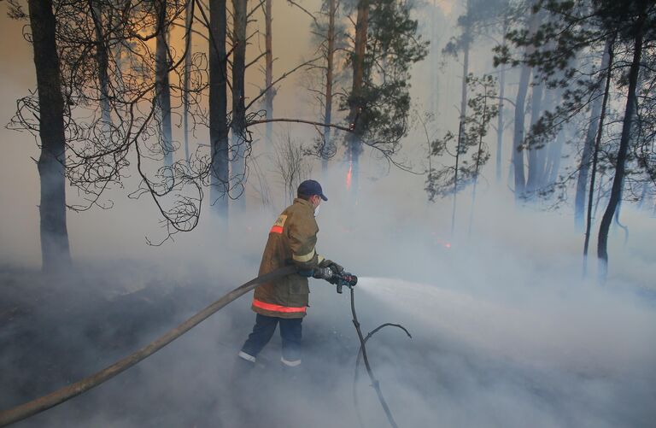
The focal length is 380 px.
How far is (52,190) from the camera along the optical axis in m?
4.96

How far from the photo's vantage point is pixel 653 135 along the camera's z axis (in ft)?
20.2

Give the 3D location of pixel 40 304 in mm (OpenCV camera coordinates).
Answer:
(-3360, 1058, 4391)

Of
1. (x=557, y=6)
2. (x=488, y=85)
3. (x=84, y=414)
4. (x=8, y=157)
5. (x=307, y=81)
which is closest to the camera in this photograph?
(x=84, y=414)

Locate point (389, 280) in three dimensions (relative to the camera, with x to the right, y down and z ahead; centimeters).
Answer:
(111, 121, 685)

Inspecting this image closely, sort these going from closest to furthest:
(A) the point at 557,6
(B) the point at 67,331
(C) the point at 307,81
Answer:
(B) the point at 67,331 → (A) the point at 557,6 → (C) the point at 307,81

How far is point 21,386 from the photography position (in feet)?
10.5

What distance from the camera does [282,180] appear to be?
11.7m

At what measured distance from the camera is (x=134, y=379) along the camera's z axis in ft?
11.3

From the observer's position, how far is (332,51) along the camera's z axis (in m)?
12.9

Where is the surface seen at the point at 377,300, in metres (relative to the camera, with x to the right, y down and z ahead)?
(0.80, 1.40, 6.09)

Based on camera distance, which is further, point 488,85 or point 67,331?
point 488,85

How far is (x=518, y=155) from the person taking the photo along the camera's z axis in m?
14.7

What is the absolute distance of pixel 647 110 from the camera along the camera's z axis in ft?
22.4

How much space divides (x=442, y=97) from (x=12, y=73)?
4236cm

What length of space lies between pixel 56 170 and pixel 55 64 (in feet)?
4.29

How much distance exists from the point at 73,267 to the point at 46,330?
1820 millimetres

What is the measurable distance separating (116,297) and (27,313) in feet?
2.97

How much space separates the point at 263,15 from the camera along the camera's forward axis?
1753 centimetres

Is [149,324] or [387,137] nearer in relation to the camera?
[149,324]

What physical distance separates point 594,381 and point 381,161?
1827 cm

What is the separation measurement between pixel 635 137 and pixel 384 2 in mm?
7303

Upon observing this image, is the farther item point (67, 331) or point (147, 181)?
point (67, 331)
